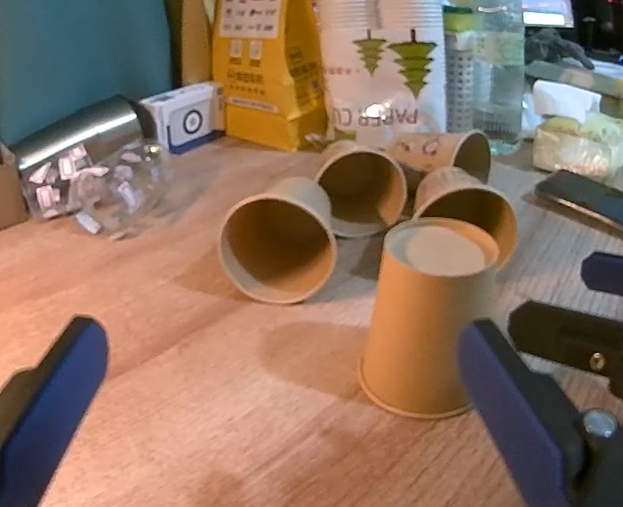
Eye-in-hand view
Could you estimate how far the surface at (x=606, y=42) is from the camera in centimeters? Round it.
154 centimeters
In this picture, how far from the camera is the surface at (x=250, y=479) in centimeters? Round it.
19 centimeters
Guess how far the surface at (x=58, y=57) is from the lens. Measure in centimeters. Round it.
44 centimeters
The surface at (x=557, y=220) is how far from the camera in centimeters? Round it.
38 centimeters
i need the depth for the surface at (x=176, y=64)
Measure in centimeters. Round it.
58 centimeters
Is the surface at (x=518, y=257) more in the foreground than the surface at (x=247, y=184)? Reply YES or NO.
YES
